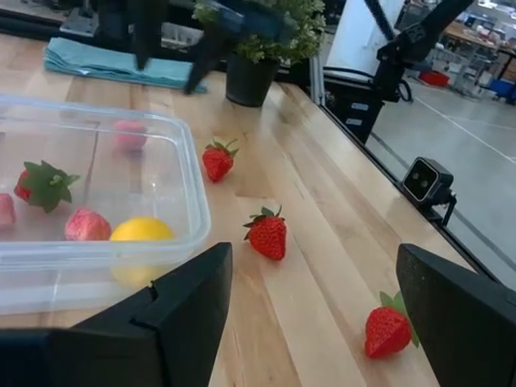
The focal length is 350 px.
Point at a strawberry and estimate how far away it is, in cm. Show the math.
Location: (43, 184)
Endpoints: (37, 206), (54, 166)
Span in the image = √((54 − 37)² + (206 − 166)²) = 43 px
Physical span ≈ 3.3 cm
Depth = focal length × physical span ÷ span in the image = 350 × 3.3 ÷ 43 = 26.9 cm
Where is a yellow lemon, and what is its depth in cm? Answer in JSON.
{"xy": [142, 232], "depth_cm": 22.5}
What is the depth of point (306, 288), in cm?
28.1
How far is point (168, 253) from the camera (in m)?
0.197
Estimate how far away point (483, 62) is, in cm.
400.0
